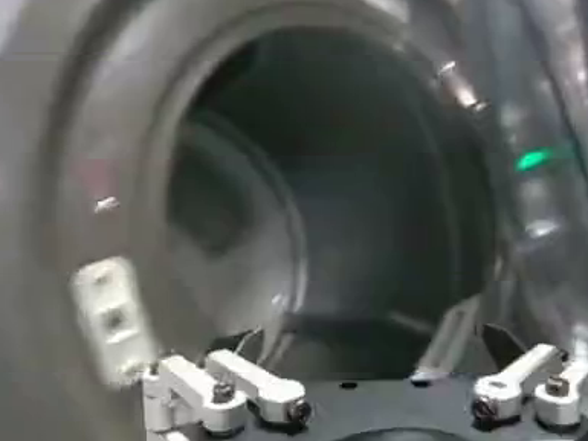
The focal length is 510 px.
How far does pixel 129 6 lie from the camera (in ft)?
1.255

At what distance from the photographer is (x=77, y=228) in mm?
366

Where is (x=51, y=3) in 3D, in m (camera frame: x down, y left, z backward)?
(-0.145, 0.161, -0.357)

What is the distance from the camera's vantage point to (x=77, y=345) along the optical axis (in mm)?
360

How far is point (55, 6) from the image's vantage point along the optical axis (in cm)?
35.8

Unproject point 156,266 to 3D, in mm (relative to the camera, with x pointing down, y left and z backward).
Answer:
(35, 102, -398)

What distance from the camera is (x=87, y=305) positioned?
36.8cm

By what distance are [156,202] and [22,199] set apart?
0.292 ft

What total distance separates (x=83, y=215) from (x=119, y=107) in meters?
0.082

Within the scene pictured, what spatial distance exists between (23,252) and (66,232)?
0.092 feet

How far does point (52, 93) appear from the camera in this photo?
356 mm

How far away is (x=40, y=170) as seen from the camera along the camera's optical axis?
352 millimetres

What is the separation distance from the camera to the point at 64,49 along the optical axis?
36.0 cm

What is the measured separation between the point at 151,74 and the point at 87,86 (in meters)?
0.048
